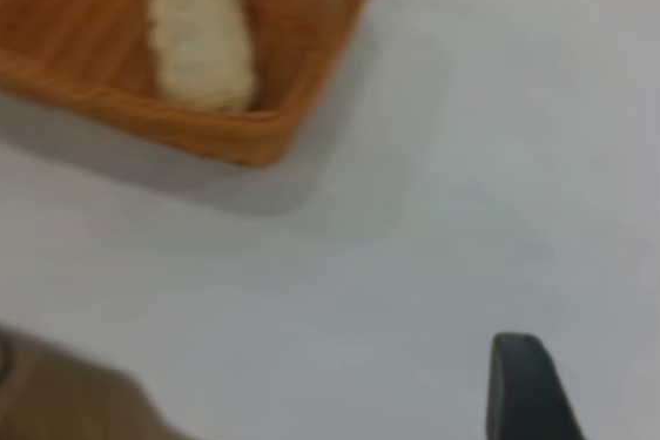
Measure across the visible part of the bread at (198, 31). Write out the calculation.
Physical size ≈ 6.5 cm
Edge pixels: (150, 41), (245, 22)
Apparent size = √((245 − 150)² + (41 − 22)²) = 97 px
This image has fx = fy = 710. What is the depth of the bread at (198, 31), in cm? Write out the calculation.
Distance from the camera = focal length × physical size ÷ apparent size = 710 × 6.5 ÷ 97 = 47.6 cm
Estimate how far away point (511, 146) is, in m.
0.513
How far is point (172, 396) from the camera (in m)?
0.407
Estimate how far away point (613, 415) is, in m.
0.419
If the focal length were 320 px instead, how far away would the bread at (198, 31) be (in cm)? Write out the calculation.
Distance from the camera = focal length × physical size ÷ apparent size = 320 × 6.5 ÷ 97 = 21.4 cm
